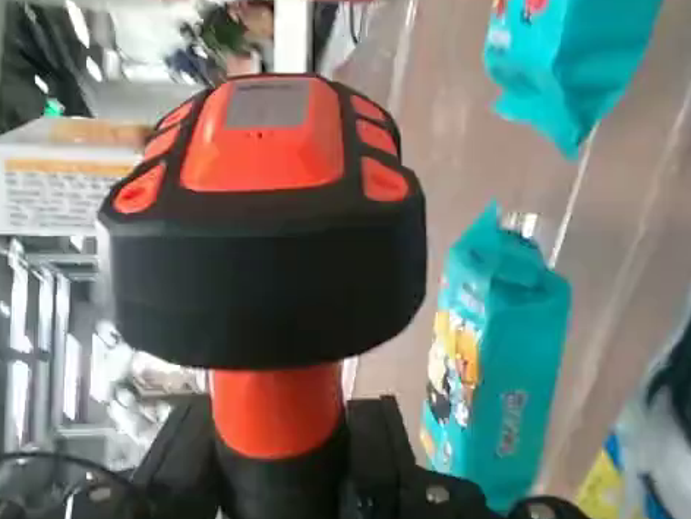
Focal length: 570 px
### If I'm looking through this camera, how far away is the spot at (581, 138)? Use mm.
The depth is 176 mm.

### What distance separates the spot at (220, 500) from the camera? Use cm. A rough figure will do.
It's roughly 12 cm from the lens.

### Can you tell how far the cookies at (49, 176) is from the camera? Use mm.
Maybe 215 mm.

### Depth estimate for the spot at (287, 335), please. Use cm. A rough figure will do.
8 cm, roughly.

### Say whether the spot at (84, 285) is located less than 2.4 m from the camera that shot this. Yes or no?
no

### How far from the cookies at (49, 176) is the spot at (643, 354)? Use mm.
Roughly 229 mm.

